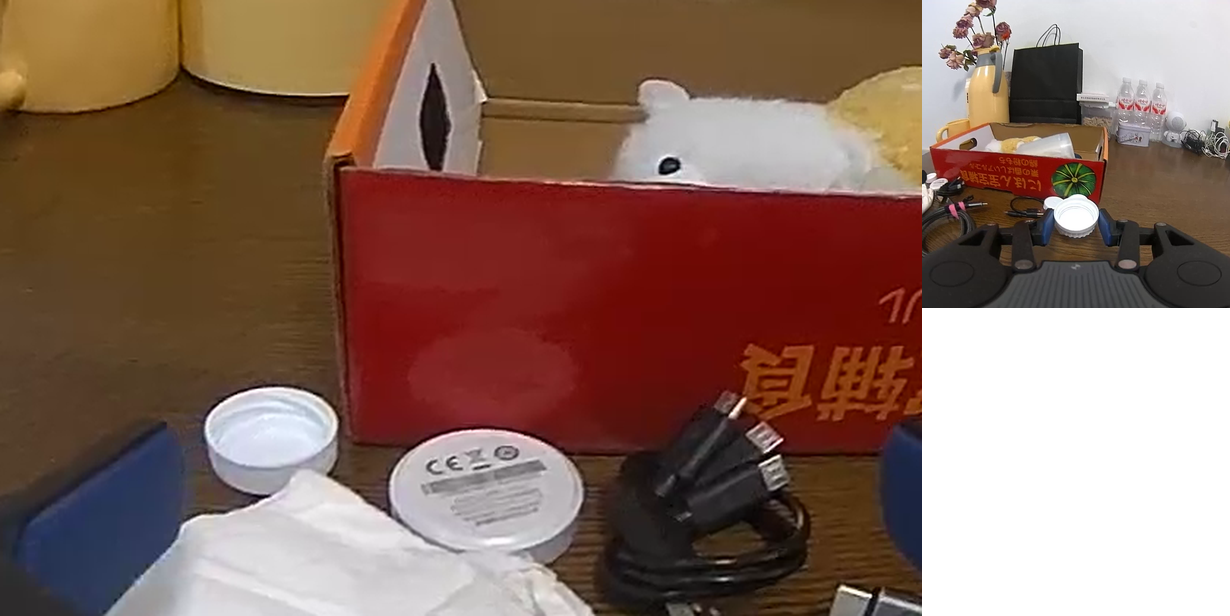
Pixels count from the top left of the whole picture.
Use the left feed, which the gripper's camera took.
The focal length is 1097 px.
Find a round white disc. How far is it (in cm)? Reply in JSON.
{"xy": [491, 494], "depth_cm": 22.0}
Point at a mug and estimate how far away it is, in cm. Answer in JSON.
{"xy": [60, 9], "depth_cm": 42.0}
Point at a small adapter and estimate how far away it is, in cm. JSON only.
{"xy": [894, 612], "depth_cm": 18.4}
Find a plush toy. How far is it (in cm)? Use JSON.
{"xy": [820, 134], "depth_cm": 29.9}
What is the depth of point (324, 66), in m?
0.453
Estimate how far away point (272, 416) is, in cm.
24.0
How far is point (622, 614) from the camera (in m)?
0.200
